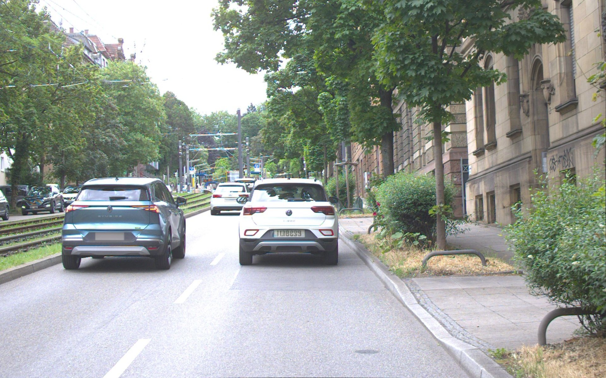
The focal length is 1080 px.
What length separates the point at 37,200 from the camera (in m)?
63.1

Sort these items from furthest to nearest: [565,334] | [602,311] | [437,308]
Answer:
[437,308]
[565,334]
[602,311]

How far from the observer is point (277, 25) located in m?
24.6

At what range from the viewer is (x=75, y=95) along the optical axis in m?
69.0

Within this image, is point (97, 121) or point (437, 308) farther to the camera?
point (97, 121)

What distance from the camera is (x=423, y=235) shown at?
17463 millimetres

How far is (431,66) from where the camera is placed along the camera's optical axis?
1544 centimetres

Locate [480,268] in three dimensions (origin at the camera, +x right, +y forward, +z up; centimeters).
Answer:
(248, 1496, -115)

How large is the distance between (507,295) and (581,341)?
4.10 metres

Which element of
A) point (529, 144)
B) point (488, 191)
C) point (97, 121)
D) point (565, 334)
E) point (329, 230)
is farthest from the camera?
point (97, 121)

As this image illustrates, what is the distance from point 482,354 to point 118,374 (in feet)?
9.68

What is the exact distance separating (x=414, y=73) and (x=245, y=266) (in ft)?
18.0

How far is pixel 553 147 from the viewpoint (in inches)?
888

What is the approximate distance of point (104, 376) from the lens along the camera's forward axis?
851 centimetres

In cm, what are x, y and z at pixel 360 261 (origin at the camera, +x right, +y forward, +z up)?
(112, 2044, -143)

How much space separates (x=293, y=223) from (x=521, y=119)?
28.9 ft

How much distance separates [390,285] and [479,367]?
7.51m

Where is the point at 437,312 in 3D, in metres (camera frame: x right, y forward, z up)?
(1.54, 12.20, -1.43)

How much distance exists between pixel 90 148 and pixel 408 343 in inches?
2786

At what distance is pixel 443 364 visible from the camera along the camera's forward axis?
8987mm

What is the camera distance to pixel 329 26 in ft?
71.9

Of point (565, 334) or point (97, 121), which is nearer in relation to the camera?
point (565, 334)

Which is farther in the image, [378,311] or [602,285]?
[378,311]
